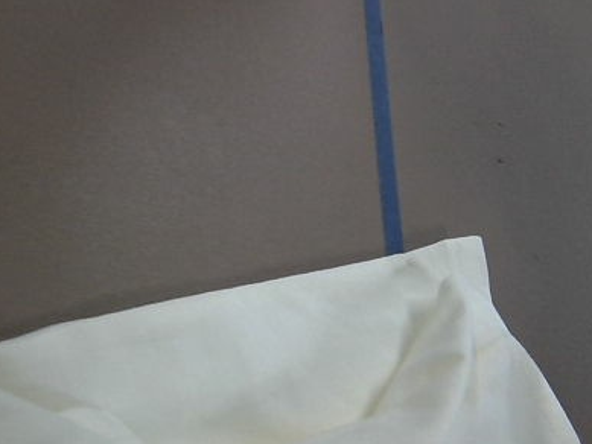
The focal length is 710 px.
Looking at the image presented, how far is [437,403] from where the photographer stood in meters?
0.282

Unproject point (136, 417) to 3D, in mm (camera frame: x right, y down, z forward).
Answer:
(-49, 60, 215)

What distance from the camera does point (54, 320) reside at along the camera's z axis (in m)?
0.211

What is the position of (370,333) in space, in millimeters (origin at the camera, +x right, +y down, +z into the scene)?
(29, 43, 276)

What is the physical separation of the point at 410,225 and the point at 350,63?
77mm

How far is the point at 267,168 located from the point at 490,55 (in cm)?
16.7

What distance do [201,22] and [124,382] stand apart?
14.3cm

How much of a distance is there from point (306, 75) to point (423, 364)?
12.9 centimetres

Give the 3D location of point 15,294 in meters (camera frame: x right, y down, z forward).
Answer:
(-0.084, 0.022, 0.207)

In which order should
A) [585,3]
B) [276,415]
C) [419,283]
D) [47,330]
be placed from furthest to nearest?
[585,3] → [419,283] → [276,415] → [47,330]

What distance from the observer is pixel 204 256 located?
0.247m

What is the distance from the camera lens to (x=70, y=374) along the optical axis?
0.208 metres

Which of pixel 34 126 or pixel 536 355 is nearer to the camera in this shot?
pixel 34 126

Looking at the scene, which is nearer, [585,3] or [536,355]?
[536,355]

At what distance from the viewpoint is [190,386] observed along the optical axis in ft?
0.748

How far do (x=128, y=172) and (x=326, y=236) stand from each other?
0.083 metres

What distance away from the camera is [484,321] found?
0.313 meters

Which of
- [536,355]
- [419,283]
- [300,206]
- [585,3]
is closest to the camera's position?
[300,206]

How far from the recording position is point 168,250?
23.9cm

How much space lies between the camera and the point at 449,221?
1.055 ft

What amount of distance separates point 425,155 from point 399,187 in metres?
0.025

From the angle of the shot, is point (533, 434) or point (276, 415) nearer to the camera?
point (276, 415)

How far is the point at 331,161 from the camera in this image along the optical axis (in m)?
0.293
